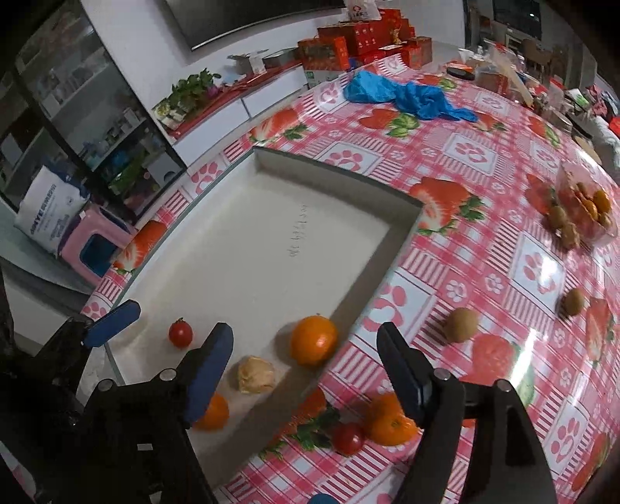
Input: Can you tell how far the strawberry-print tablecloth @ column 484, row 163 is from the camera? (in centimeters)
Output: approx. 21.7 cm
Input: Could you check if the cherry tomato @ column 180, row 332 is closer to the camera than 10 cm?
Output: no
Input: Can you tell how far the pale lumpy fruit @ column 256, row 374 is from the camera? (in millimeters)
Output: approx. 149 mm
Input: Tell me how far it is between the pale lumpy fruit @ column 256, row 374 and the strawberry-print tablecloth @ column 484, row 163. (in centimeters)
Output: approx. 33.9 cm
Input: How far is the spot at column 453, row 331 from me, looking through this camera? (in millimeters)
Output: approx. 137 mm
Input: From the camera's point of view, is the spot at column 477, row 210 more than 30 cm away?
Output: no
